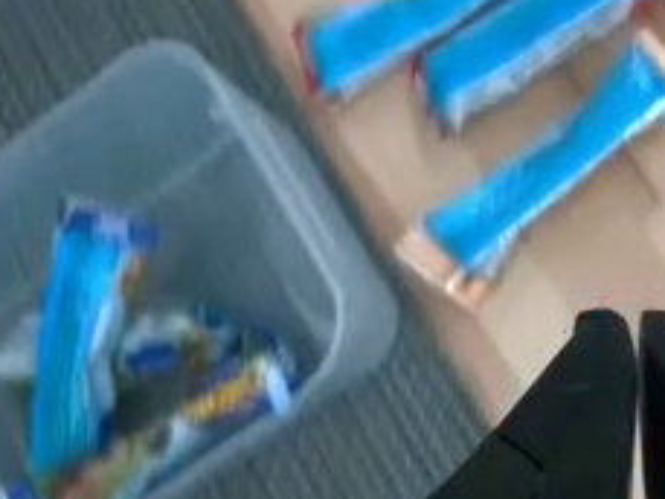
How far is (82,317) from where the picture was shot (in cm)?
40.5

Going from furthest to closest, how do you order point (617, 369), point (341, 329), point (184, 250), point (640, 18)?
point (184, 250) > point (640, 18) > point (341, 329) > point (617, 369)

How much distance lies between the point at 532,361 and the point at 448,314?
1.59 inches

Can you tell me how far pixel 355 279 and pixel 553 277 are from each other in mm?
82

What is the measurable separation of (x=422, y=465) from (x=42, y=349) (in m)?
0.157

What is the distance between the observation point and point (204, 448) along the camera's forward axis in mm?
396

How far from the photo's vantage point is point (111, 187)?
432 mm

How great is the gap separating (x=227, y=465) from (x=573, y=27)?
23.2 cm

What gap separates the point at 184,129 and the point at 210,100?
0.86 inches

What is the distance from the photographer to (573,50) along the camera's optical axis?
1.233 ft

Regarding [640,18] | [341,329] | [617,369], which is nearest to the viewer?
[617,369]

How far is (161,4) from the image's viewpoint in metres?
0.464

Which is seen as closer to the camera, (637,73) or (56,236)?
(637,73)

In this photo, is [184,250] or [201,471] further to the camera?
[184,250]

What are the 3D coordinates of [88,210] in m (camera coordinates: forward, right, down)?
(0.402, -0.092, -0.016)

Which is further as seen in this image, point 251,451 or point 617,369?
point 251,451

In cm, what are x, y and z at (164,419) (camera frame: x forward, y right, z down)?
(40.2, -6.3, 6.6)

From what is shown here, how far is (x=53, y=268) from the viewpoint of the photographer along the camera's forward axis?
0.405 m

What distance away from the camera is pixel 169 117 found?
1.348 feet

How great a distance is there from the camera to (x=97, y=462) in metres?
0.404

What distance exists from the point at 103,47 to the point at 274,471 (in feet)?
0.696

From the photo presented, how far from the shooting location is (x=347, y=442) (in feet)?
1.329

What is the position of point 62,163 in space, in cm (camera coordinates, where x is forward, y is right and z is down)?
(40.6, -10.2, -3.4)
